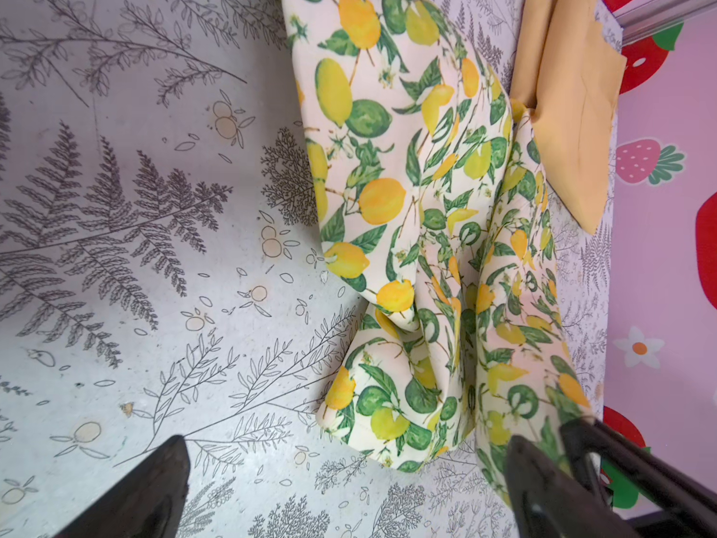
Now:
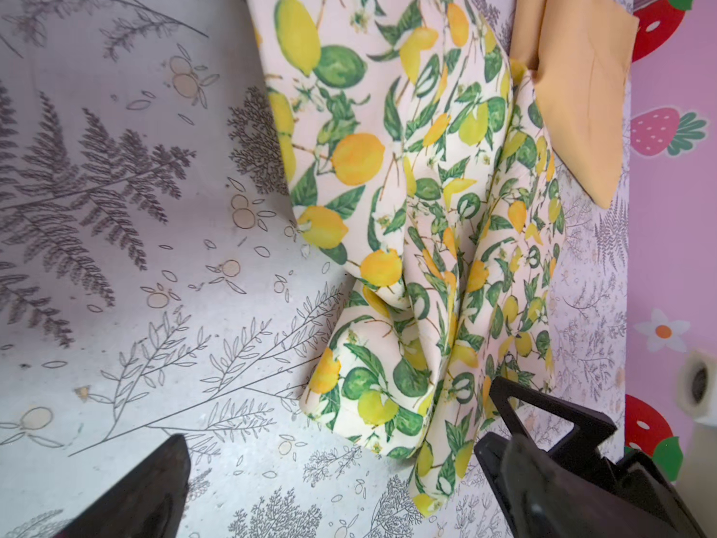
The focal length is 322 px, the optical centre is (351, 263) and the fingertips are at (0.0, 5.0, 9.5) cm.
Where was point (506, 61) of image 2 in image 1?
[508, 105]
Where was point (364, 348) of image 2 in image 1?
[378, 368]
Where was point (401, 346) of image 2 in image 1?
[411, 366]
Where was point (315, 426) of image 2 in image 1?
[327, 438]
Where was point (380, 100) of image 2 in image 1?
[403, 149]
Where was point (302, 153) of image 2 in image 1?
[333, 196]
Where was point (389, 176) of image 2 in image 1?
[408, 216]
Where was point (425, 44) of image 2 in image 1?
[443, 100]
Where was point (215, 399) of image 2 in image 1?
[241, 414]
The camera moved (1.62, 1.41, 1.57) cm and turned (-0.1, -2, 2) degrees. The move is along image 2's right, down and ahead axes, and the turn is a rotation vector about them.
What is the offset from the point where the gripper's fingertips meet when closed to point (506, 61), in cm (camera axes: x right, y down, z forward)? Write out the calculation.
Same point in image 1: (508, 105)
Lens distortion: small
With the camera's turn undone = (508, 105) rotated by (0.1, 2, -2) degrees = (517, 96)
Parallax in y = 96 - 61 = 35 px
Pixels from centre = 96 - 263 = -167 px
Depth = (focal length * move down - pixels from centre * move ahead) / parallax = (322 * 1.41 - (-167) * 1.57) / 35 = (454.02 - (-262.19)) / 35 = 716.21 / 35 = 20.5 cm
Right of the camera ≈ 9.9 cm
Down from the camera ≈ -12.1 cm
Offset = (right, down, depth) - fingertips = (9.9, -12.1, 20.5) - (0.0, 5.0, 9.5) = (9.9, -17.1, 11.0) cm
If I closed now, would that point be between the fingertips? no
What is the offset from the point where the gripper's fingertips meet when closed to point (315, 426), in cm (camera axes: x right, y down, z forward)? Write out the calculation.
Same point in image 1: (327, 438)
Lens distortion: small
With the camera's turn undone = (327, 438) rotated by (0.1, 2, -2) degrees = (344, 438)
Parallax in x = 344 - 315 = 29 px
Pixels from centre = 344 - 351 = -7 px
Depth = (focal length * move right - pixels from centre * move ahead) / parallax = (322 * 1.62 - (-7) * 1.57) / 29 = (521.64 - (-10.99)) / 29 = 532.63 / 29 = 18.4 cm
Right of the camera ≈ -2.0 cm
Down from the camera ≈ 8.7 cm
Offset = (right, down, depth) - fingertips = (-2.0, 8.7, 18.4) - (0.0, 5.0, 9.5) = (-2.0, 3.7, 8.9) cm
If I closed now, would that point be between the fingertips? no
